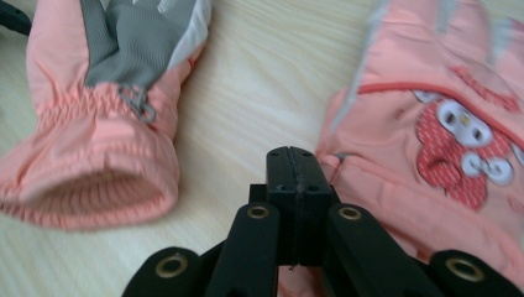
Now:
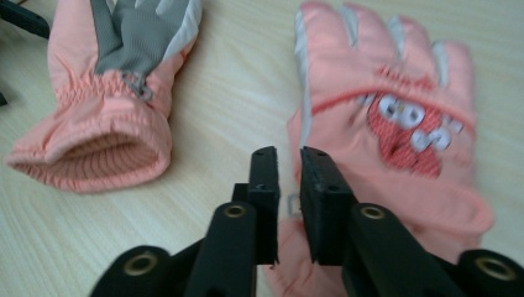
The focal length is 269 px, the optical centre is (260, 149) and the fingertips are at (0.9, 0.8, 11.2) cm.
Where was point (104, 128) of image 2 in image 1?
[96, 164]
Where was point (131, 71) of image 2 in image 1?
[129, 84]
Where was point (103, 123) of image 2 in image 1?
[94, 156]
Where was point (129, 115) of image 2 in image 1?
[127, 145]
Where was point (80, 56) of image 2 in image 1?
[67, 63]
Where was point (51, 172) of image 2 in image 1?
[30, 208]
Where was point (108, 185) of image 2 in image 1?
[101, 222]
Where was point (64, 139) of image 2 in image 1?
[45, 175]
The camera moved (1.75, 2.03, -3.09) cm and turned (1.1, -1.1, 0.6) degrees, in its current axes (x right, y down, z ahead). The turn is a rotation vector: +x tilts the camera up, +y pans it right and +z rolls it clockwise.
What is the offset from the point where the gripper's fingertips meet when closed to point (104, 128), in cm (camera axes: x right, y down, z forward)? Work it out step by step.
Match in image 1: (96, 164)
Lens distortion: small
With the camera's turn undone = (96, 164) rotated by (-1.1, 1.1, -0.6) degrees = (103, 171)
Shift in y = 171 - 128 = 43 px
Pixels from centre = 171 - 149 = 22 px
Depth = (focal length * move down - pixels from centre * move ahead) / shift = (269 * 2.03 - 22 * (-3.09)) / 43 = (546.07 - (-67.98)) / 43 = 614.05 / 43 = 14.3 cm
Right of the camera = (x - centre x) * depth / focal length = (104 - 260) * 14.3 / 269 = -8.3 cm
Down from the camera = (y - centre y) * depth / focal length = (128 - 149) * 14.3 / 269 = -1.1 cm
Offset = (right, down, depth) - fingertips = (-8.3, -1.1, 14.3) - (0.9, 0.8, 11.2) = (-9.2, -1.9, 3.1) cm
Would the fingertips close on that exact spot? no
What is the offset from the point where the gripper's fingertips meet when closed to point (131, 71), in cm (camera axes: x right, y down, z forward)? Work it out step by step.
Match in image 1: (129, 84)
Lens distortion: small
With the camera's turn undone = (129, 84) rotated by (-1.1, 1.1, -0.6) degrees = (135, 91)
Shift in y = 91 - 71 = 20 px
Pixels from centre = 91 - 149 = -58 px
Depth = (focal length * move down - pixels from centre * move ahead) / shift = (269 * 2.03 - (-58) * (-3.09)) / 20 = (546.07 - 179.22) / 20 = 366.85 / 20 = 18.3 cm
Right of the camera = (x - centre x) * depth / focal length = (131 - 260) * 18.3 / 269 = -8.8 cm
Down from the camera = (y - centre y) * depth / focal length = (71 - 149) * 18.3 / 269 = -5.3 cm
Offset = (right, down, depth) - fingertips = (-8.8, -5.3, 18.3) - (0.9, 0.8, 11.2) = (-9.7, -6.1, 7.1) cm
Would the fingertips close on that exact spot? no
